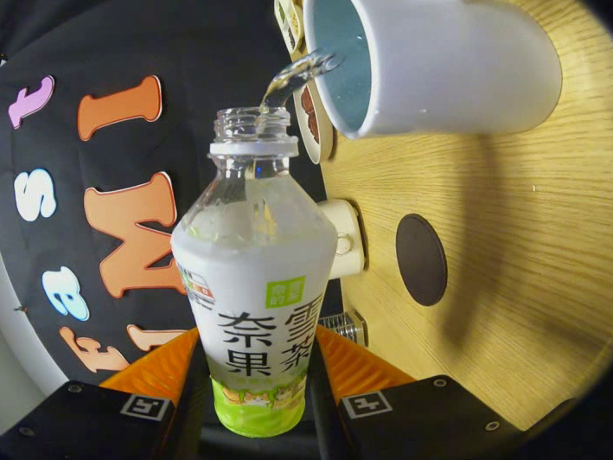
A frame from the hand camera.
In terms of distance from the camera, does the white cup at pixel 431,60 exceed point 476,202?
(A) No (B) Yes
(A) No
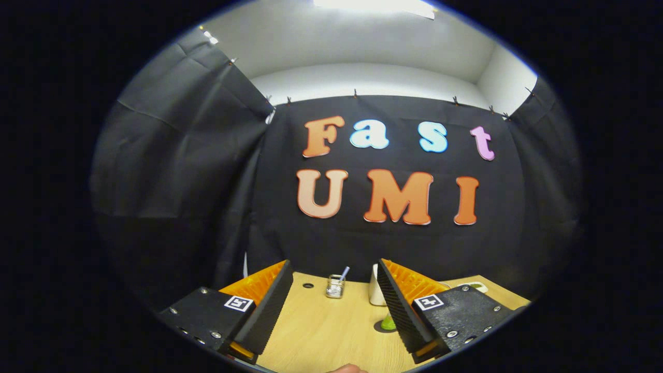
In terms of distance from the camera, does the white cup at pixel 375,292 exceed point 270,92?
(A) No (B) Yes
(A) No
